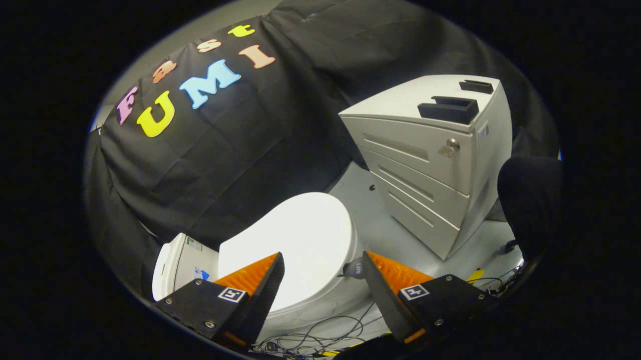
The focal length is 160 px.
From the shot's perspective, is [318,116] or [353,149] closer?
[318,116]

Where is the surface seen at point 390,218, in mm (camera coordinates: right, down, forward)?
(297, 166, 699)

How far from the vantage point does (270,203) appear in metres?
1.083

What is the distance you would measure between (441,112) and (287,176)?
1.029m

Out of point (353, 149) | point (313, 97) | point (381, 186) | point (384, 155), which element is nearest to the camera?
point (384, 155)

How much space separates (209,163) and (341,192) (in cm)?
87.8

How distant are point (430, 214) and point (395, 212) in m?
0.249

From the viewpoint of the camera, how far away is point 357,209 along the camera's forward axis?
848mm

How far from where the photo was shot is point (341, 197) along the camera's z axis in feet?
3.388

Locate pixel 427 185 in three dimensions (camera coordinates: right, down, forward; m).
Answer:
(0.201, -0.002, 0.279)

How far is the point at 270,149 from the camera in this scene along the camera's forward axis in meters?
0.975

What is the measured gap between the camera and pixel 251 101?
0.816 meters

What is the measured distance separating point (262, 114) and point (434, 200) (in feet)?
3.343

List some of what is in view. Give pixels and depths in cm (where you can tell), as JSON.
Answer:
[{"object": "grey floor", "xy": [385, 230], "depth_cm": 66.6}, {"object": "white drawer cabinet", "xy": [430, 165], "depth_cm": 22.9}, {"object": "white tank", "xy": [178, 262]}]

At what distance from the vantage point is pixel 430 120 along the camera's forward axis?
0.162m

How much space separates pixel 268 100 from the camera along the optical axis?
0.865 metres

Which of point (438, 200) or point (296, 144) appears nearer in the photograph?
point (438, 200)

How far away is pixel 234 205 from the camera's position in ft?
3.136
